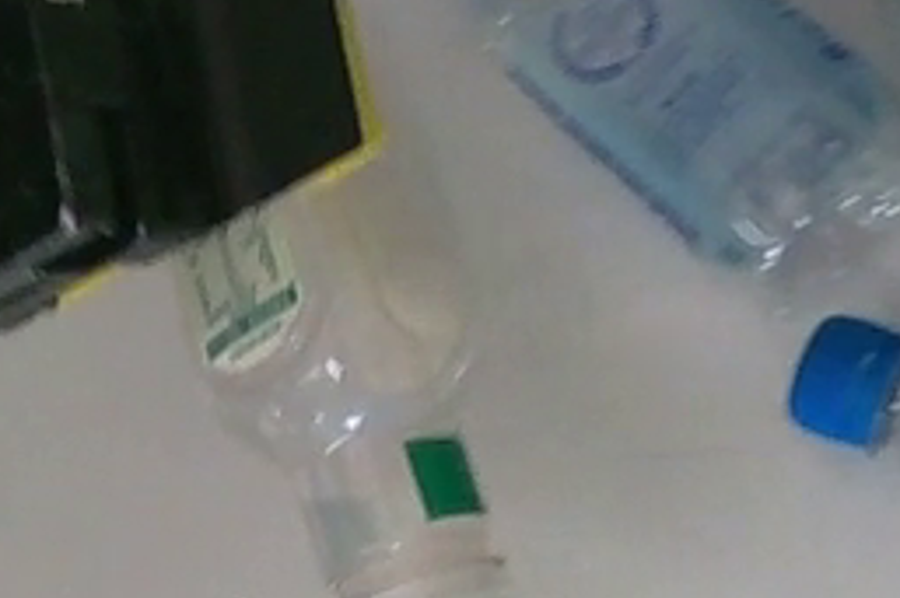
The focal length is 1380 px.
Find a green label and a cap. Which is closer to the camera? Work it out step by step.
Green label: pixel (442, 459), depth ≈ 29.2 cm
Cap: pixel (852, 365), depth ≈ 32.2 cm
Compare the depths: 29.2 < 32.2
Answer: green label
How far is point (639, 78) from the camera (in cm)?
34.4
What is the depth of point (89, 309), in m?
0.485
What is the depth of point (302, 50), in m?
0.266
